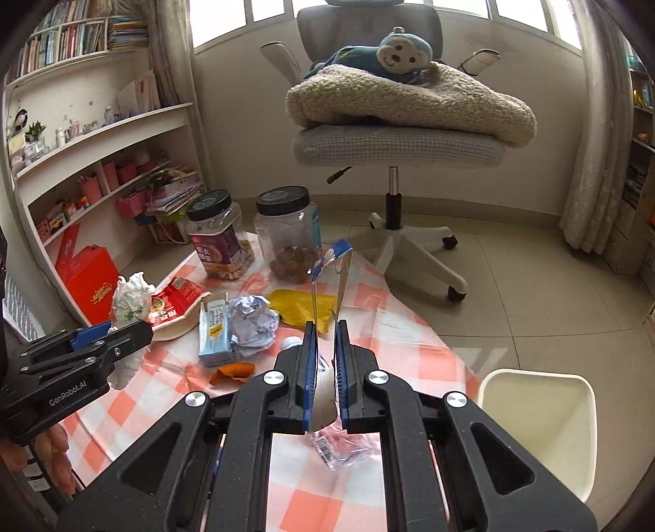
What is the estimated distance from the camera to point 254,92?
1004 mm

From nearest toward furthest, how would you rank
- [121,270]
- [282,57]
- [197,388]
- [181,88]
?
[197,388]
[282,57]
[181,88]
[121,270]

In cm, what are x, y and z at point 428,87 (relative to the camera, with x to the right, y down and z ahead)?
(21.6, -38.7, 40.9)

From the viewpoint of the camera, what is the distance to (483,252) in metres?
0.906

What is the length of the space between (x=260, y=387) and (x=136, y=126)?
49.00 inches

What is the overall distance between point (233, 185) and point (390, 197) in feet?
3.301

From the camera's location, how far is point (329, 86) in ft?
1.252

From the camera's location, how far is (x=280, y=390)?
74mm

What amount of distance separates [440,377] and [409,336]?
7.9cm

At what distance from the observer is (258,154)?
3.992ft

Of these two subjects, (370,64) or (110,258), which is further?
(110,258)

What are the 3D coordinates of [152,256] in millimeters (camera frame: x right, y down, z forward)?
(-1000, -65, 1197)

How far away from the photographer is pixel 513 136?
37.8cm

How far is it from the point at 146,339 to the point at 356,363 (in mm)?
150

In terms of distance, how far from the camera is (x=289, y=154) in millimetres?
1193

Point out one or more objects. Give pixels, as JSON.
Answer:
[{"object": "white bin", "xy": [540, 421]}]

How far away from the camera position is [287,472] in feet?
0.684

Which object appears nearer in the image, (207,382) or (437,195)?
(207,382)
